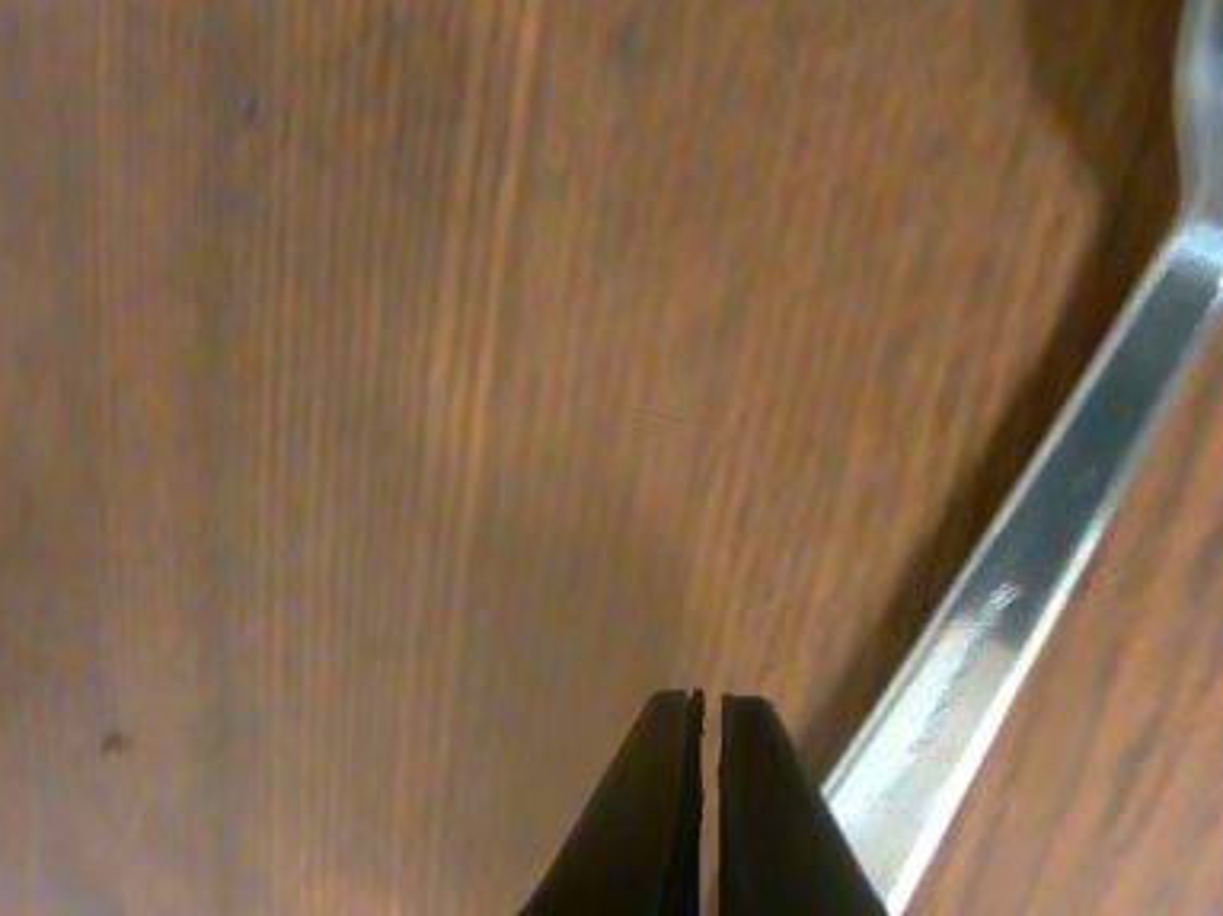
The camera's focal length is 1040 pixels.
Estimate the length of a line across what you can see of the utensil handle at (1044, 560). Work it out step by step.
True size: about 1.1 cm
Endpoints: (989, 531), (1078, 579)
Size in pixels = sqrt((1078 - 989)^2 + (579 - 531)^2) = 101 px
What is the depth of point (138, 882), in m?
0.193
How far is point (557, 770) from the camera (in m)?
0.149
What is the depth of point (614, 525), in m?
0.135
